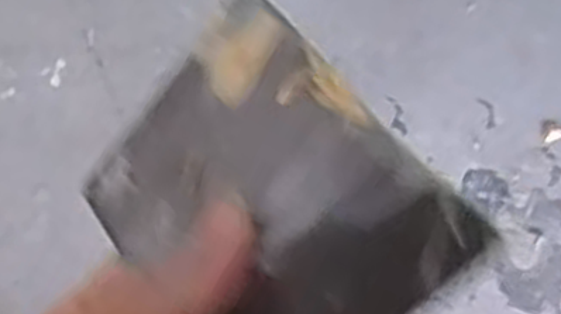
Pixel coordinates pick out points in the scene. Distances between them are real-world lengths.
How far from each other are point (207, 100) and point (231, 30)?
0.021 metres

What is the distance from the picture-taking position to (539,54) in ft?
4.647

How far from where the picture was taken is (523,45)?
1420 mm

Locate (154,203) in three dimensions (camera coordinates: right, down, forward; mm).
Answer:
(-33, 12, 282)

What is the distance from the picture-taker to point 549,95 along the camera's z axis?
4.610ft

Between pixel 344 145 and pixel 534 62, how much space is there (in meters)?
1.216

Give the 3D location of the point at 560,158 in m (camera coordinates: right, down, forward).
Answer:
(0.348, 0.002, 1.387)

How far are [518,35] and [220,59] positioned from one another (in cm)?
118.6

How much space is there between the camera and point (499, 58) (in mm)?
1410

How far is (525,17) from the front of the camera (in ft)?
4.687

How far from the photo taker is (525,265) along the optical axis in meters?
1.336

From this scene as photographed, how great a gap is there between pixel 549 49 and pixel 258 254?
122.8 cm

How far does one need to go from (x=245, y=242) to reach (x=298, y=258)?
0.048 feet

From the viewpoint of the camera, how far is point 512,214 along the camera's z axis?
135.6 centimetres

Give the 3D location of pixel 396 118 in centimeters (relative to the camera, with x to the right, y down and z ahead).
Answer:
(14.4, -4.7, 136.6)

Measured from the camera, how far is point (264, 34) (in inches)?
11.02

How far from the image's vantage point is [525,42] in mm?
1419
